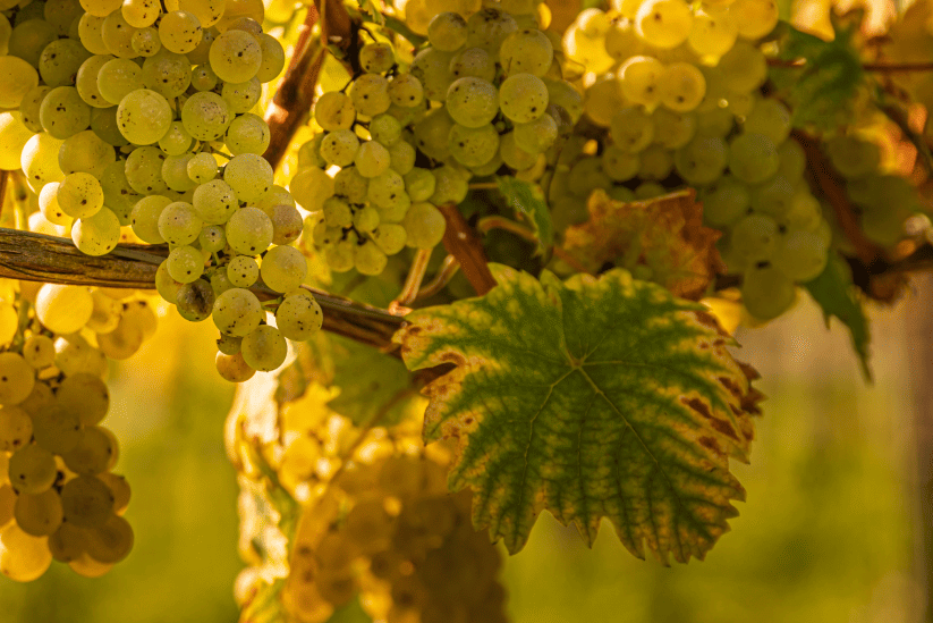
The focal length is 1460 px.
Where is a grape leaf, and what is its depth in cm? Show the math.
Location: (586, 409)
Edges: (401, 333), (745, 494)
Size in pixels = sqrt((745 - 401)^2 + (494 - 333)^2) = 380 px
True size: about 10.6 cm
Distance = focal length * true size / size in pixels = 1460 * 10.6 / 380 = 40.7 cm
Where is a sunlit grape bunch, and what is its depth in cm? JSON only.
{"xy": [140, 85], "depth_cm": 35.3}
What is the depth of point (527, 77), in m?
0.39
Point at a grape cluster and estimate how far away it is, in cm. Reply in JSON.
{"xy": [695, 106], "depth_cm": 46.6}
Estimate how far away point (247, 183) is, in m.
0.35
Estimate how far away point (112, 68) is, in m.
0.35
